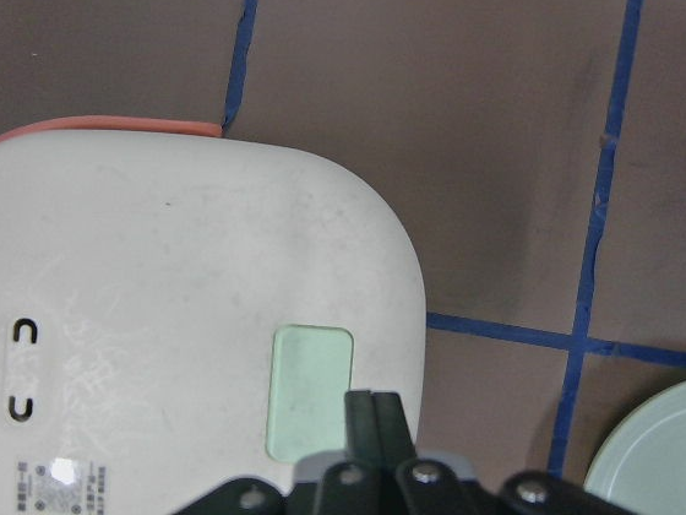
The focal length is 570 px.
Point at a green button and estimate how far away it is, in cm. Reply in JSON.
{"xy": [311, 356], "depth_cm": 18.3}
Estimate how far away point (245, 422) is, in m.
0.183
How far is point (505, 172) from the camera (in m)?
0.365
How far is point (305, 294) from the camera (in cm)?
18.3
